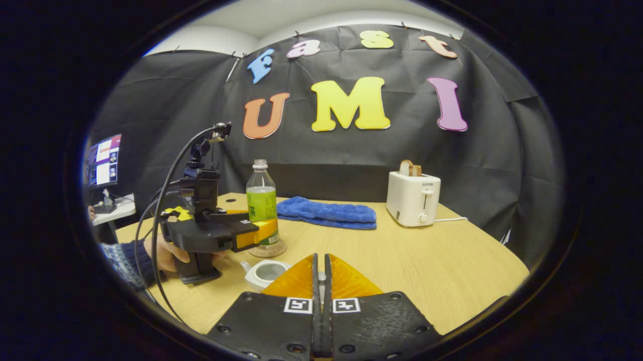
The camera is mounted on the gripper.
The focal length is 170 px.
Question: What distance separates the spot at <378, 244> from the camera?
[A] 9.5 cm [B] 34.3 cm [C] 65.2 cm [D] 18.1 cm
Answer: [B] 34.3 cm

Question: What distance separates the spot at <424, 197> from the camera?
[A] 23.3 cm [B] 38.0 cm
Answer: [B] 38.0 cm

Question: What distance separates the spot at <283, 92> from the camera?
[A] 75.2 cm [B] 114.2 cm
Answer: [A] 75.2 cm

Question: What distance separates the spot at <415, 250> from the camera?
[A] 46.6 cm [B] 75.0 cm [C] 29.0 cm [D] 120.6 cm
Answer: [C] 29.0 cm

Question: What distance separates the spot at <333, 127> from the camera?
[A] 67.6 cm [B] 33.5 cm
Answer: [A] 67.6 cm

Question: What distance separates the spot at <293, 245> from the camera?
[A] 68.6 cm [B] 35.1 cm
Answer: [B] 35.1 cm

